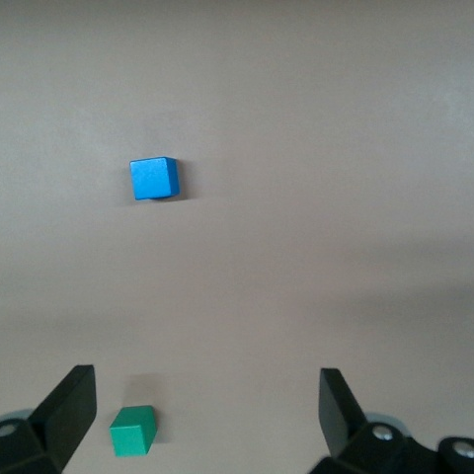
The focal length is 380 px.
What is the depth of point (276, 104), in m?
0.499
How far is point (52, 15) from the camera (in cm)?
50.5
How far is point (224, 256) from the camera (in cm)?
53.9
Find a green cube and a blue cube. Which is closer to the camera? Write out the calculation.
Green cube: pixel (132, 431), depth ≈ 53.0 cm
Blue cube: pixel (154, 179), depth ≈ 47.4 cm
Compare the depths: 47.4 < 53.0
Closer to the camera: blue cube
